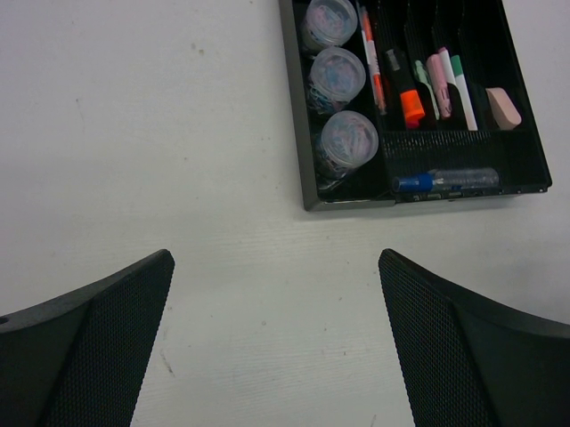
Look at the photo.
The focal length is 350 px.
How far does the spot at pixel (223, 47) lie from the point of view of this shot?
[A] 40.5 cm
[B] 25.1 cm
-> [A]
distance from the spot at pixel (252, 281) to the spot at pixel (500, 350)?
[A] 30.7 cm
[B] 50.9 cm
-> [A]
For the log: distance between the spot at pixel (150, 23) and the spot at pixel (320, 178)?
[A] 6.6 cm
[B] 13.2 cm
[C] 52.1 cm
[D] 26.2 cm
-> [D]
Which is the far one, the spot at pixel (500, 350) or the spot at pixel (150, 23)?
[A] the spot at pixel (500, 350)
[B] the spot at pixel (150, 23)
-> [B]
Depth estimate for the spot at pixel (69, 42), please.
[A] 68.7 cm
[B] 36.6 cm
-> [B]
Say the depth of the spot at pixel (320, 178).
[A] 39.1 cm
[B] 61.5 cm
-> [A]
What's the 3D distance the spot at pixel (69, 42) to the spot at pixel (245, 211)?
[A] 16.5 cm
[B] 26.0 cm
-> [B]
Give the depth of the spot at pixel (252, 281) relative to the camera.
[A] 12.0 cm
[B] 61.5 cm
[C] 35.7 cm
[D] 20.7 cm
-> [C]
